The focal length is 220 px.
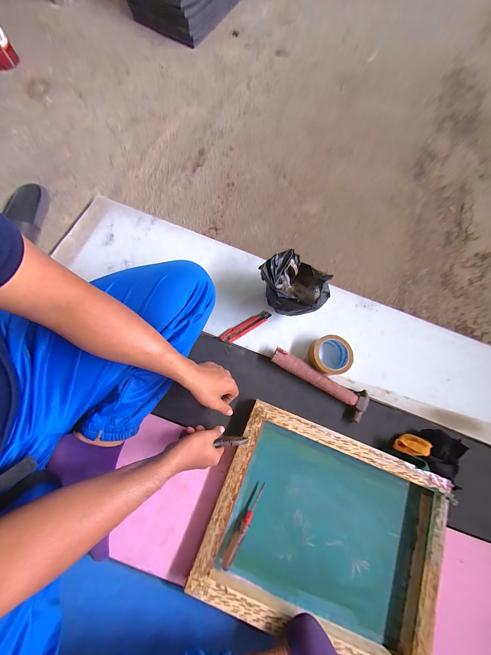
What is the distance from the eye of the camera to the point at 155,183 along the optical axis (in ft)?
2.441

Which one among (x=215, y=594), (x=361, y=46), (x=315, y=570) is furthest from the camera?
(x=361, y=46)

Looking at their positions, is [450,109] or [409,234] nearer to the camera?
[409,234]

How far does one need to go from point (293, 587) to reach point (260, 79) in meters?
1.520

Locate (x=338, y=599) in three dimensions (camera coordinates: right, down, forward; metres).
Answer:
(0.188, 0.549, 0.453)

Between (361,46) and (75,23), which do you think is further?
(361,46)

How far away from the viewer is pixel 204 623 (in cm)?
41.7

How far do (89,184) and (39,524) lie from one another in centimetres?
83.4

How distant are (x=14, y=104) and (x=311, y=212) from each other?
1.045 meters

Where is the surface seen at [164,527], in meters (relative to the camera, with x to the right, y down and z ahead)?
(-0.168, 0.415, 0.466)

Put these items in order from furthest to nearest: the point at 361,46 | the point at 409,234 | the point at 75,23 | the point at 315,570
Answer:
the point at 361,46 → the point at 75,23 → the point at 409,234 → the point at 315,570

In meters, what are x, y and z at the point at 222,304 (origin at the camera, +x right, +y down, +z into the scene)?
(-0.064, -0.064, 0.623)

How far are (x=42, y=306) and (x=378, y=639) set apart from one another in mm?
836

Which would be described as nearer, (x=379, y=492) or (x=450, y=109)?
(x=379, y=492)

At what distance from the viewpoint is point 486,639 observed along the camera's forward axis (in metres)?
0.451

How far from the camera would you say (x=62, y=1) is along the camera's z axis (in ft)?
2.772

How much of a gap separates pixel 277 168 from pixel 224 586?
1.121 metres

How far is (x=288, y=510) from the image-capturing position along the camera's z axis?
1.639ft

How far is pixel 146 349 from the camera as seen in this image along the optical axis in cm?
38.6

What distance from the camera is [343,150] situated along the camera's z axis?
0.789 m

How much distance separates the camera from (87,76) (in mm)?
810

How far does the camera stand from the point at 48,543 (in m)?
0.256

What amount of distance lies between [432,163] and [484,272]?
0.424 m
